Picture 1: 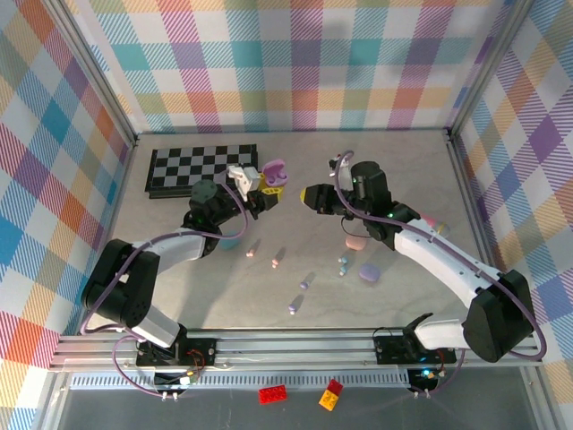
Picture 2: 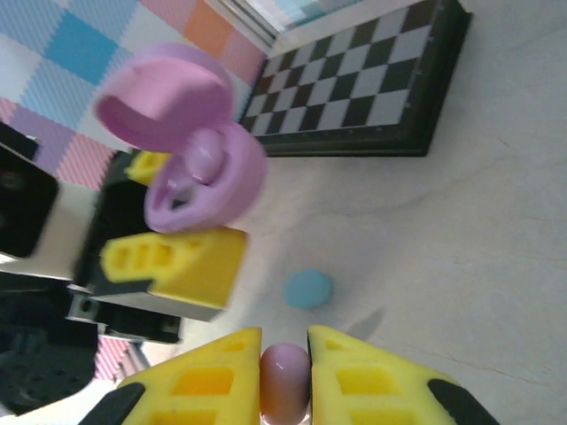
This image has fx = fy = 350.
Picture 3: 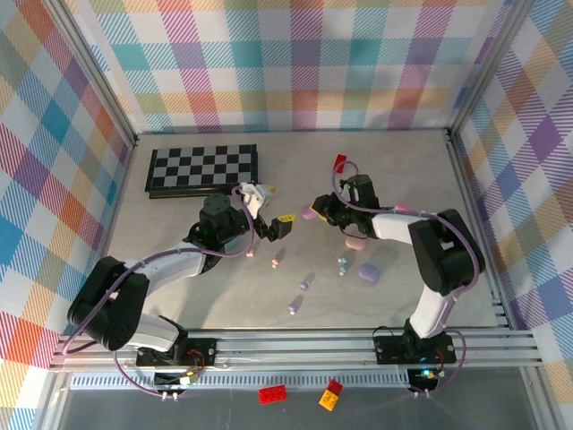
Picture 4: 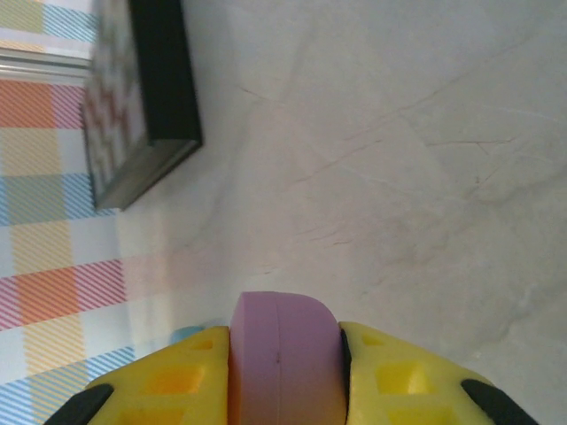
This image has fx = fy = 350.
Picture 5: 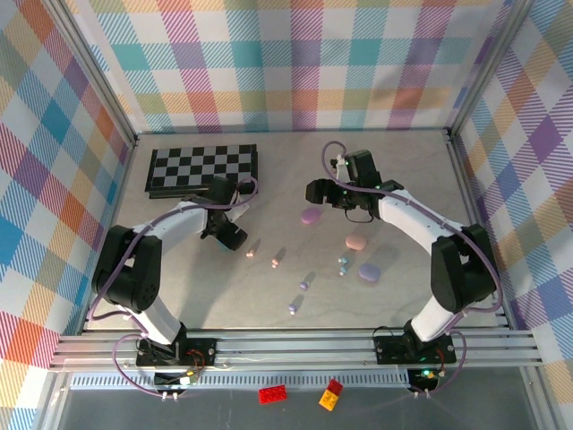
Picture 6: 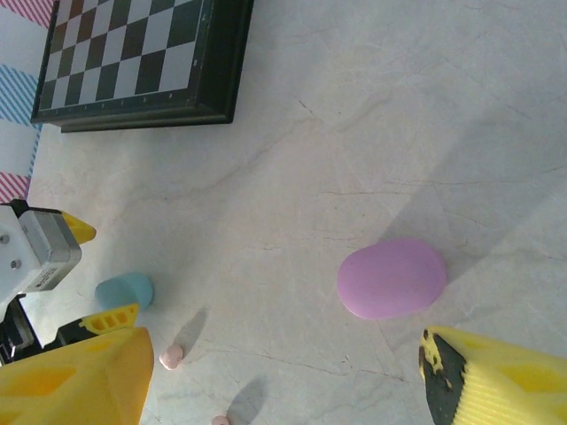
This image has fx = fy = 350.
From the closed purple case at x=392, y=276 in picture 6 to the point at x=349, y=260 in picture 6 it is 2.6 cm.
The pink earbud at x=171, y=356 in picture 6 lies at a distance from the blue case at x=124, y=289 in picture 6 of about 7.8 cm.
